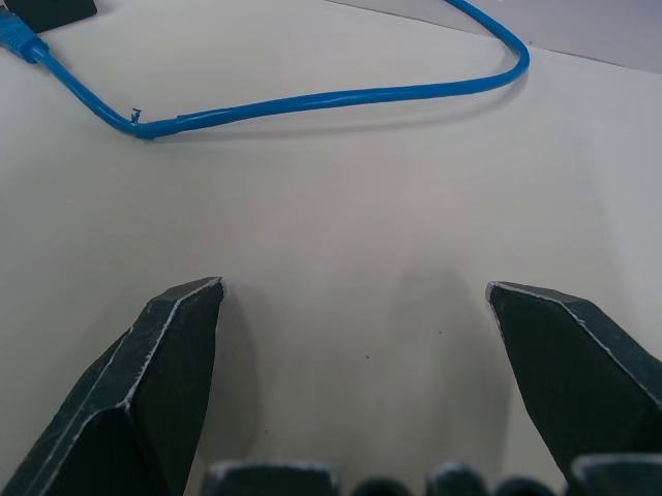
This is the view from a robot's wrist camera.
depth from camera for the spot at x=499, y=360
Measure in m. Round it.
about 0.10 m
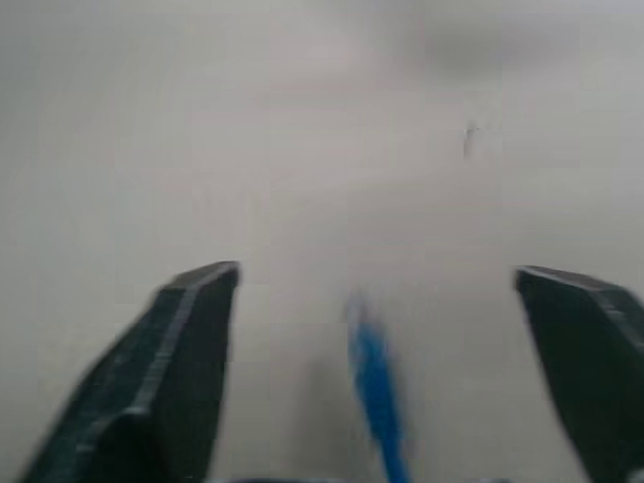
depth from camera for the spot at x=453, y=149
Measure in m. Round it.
about 0.15 m
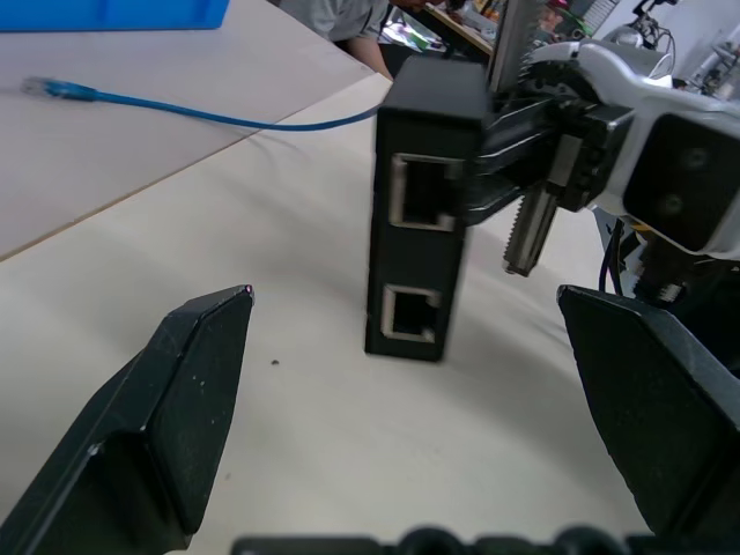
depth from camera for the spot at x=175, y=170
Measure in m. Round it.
about 0.29 m
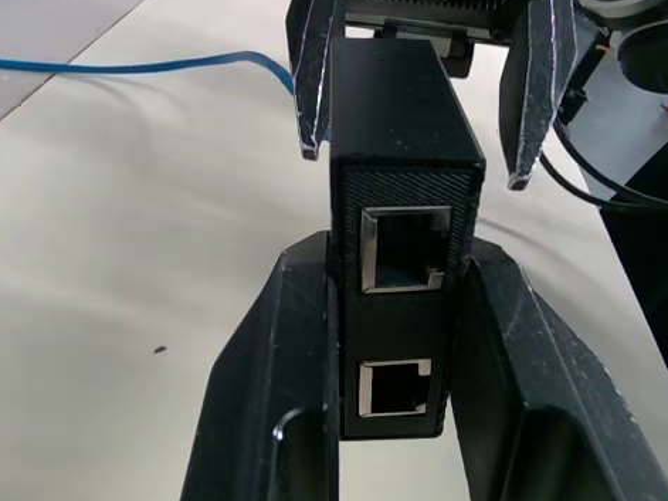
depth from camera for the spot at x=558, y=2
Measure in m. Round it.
about 0.14 m
